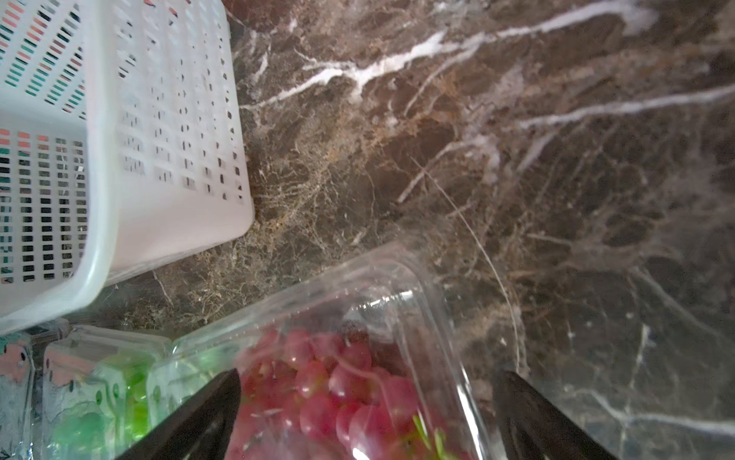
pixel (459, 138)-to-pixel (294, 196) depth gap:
5.2 centimetres
